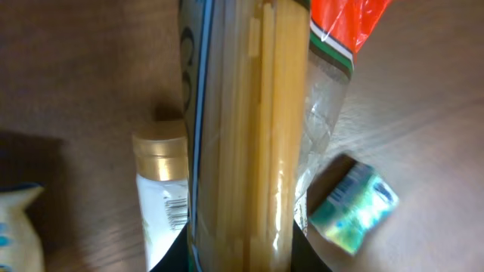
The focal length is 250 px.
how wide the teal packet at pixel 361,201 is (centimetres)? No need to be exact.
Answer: 5
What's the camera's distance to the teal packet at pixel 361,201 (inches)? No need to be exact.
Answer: 8
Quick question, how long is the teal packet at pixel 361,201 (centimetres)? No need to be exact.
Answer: 7
